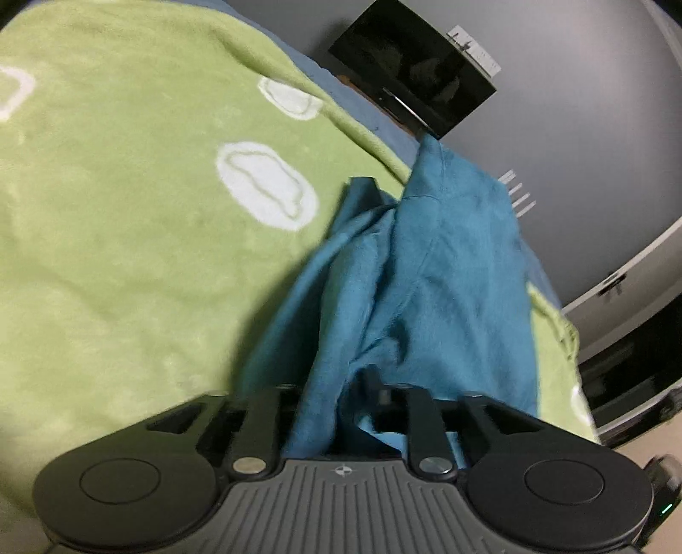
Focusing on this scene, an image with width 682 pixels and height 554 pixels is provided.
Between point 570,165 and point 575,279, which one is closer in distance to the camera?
point 570,165

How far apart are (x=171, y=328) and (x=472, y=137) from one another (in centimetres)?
192.5

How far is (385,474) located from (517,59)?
6.796 ft

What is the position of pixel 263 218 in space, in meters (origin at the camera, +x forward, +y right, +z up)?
(0.249, -0.064, 0.065)

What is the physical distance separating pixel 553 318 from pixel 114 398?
0.888 meters

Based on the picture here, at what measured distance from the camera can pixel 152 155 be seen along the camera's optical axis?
20.0 centimetres

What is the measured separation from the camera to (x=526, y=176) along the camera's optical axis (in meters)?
1.608

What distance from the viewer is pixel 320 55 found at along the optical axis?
1.405 meters

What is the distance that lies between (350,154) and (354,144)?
52 mm

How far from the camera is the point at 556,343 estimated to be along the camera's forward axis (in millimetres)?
657

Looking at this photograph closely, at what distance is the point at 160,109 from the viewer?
22.5 centimetres

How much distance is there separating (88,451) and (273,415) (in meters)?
0.054

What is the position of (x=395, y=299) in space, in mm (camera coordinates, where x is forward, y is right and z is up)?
(174, 29, -1)

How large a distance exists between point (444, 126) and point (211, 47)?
1495 millimetres

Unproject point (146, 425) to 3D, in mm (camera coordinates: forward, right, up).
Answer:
(71, -54, -35)

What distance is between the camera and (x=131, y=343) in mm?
135

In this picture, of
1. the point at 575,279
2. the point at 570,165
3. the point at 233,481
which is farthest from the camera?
the point at 575,279

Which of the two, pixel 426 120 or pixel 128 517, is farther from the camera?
pixel 426 120

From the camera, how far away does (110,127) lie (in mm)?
179

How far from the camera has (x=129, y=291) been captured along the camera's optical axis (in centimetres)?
14.9

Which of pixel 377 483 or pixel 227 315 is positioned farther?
pixel 227 315

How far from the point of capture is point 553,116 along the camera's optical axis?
1.336 metres

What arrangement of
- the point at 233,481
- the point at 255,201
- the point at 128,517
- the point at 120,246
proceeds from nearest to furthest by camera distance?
the point at 128,517, the point at 233,481, the point at 120,246, the point at 255,201
